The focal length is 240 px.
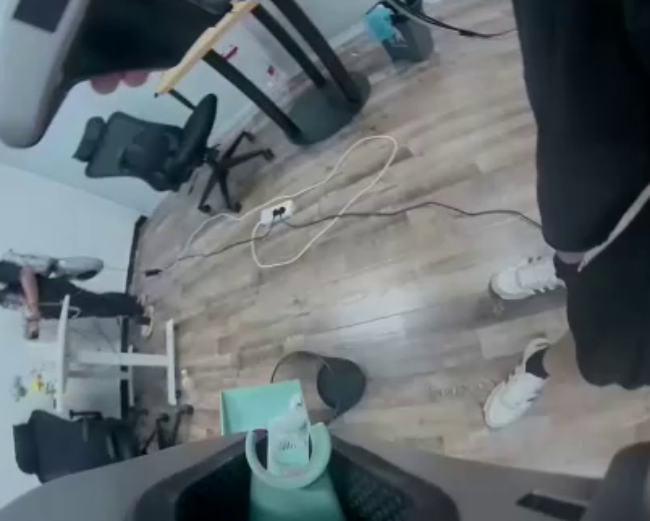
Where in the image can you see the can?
[329,379]

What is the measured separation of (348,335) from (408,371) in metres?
0.24

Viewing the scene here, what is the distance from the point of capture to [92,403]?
1359mm

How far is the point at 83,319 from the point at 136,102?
78.53 inches

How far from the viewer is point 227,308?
123.8 cm

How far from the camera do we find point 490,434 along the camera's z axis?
0.54 metres

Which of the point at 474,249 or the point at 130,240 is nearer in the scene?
the point at 474,249

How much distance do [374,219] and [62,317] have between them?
1596 mm

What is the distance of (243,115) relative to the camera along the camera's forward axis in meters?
1.90

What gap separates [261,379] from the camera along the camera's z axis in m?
0.98

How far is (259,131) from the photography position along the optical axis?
166.1 cm

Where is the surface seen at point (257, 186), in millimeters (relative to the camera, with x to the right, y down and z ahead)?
(-389, -450, 1430)

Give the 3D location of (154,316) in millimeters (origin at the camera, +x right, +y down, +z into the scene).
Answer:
(-1432, 426, 1710)

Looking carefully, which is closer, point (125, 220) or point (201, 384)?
point (201, 384)

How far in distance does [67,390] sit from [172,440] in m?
1.36

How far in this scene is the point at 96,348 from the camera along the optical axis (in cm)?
162.0

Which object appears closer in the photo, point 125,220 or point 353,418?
point 353,418

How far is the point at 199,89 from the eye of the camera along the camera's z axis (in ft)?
5.31

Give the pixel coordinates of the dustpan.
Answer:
(259, 405)
